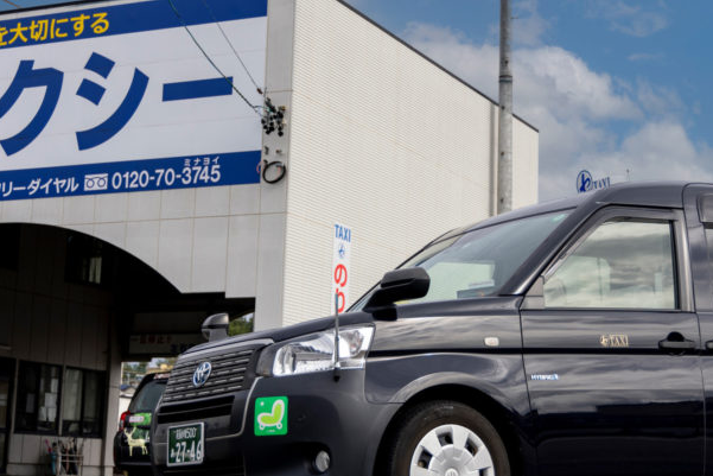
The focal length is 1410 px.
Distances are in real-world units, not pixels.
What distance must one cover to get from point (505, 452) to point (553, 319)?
0.76 metres

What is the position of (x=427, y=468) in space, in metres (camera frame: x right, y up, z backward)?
(0.34, -1.10, -6.80)

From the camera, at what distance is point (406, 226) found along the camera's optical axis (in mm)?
26246

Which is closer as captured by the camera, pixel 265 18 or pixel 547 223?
pixel 547 223

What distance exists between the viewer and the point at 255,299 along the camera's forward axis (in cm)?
2258

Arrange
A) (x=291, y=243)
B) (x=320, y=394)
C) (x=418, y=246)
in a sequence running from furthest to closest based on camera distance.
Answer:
(x=418, y=246) → (x=291, y=243) → (x=320, y=394)

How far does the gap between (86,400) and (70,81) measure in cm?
1281

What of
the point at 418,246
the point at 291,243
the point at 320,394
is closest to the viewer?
the point at 320,394

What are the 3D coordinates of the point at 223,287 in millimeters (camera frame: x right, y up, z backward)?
(-2133, -799, -22694)

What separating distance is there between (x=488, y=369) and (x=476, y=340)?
158 mm

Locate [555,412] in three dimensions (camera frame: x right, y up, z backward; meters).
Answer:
(1.00, -0.88, -7.12)

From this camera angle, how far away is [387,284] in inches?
275

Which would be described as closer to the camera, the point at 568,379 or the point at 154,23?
the point at 568,379

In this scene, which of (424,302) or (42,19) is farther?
(42,19)

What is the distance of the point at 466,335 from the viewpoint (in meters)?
7.05

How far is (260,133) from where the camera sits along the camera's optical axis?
22618 mm

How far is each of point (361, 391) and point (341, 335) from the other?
32 cm

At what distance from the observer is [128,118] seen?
2365 centimetres

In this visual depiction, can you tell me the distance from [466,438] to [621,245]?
1.52m

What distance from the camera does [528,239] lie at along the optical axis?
769 centimetres

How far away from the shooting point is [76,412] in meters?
34.9

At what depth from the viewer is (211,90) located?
23.1 meters

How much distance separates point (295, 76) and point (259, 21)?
121 cm
